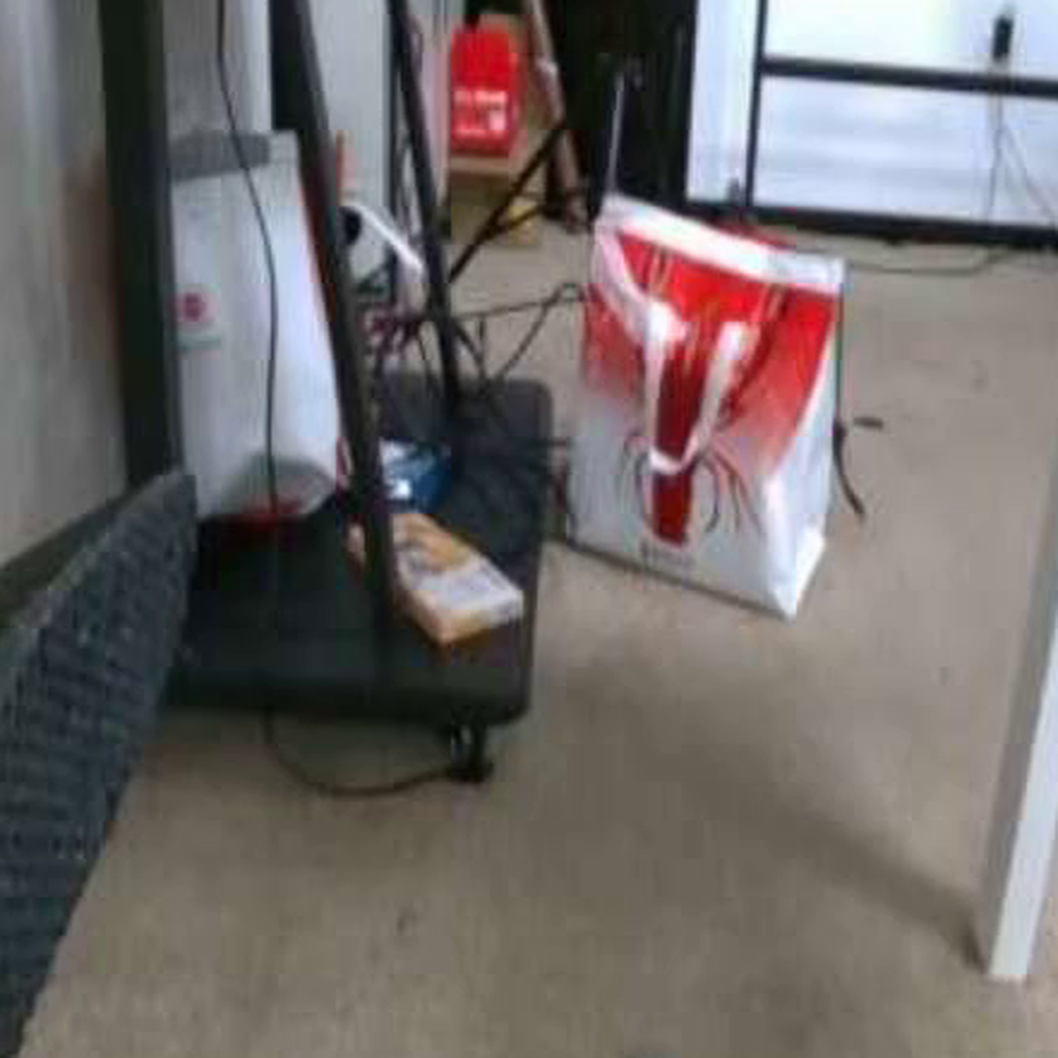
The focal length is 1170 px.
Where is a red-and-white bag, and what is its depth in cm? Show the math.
Position in the image: (706, 411)
Edges: (582, 396), (833, 417)
Apparent size = sqrt((833 - 582)^2 + (417 - 396)^2) = 252 px
Actual size ≈ 28.8 cm
Depth = focal length * actual size / apparent size = 1170 * 28.8 / 252 = 133.7 cm
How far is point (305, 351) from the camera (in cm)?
112.3
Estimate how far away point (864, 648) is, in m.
1.293
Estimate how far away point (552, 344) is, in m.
2.051
